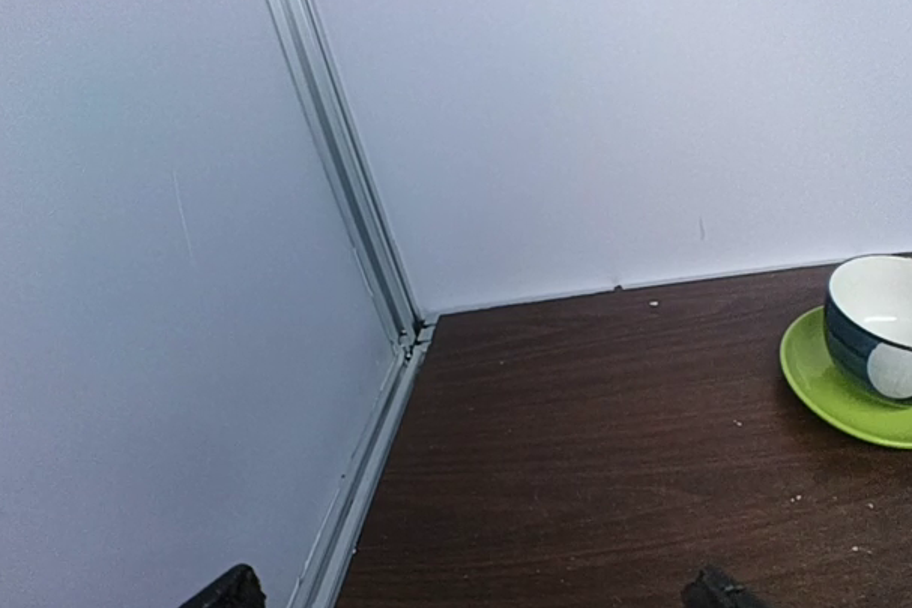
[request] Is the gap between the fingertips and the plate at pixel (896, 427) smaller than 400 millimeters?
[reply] Yes
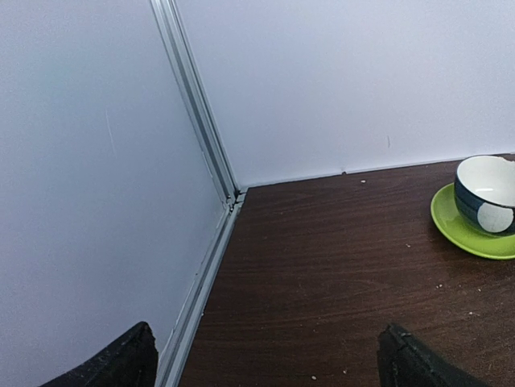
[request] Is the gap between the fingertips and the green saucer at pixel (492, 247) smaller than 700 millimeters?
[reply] Yes
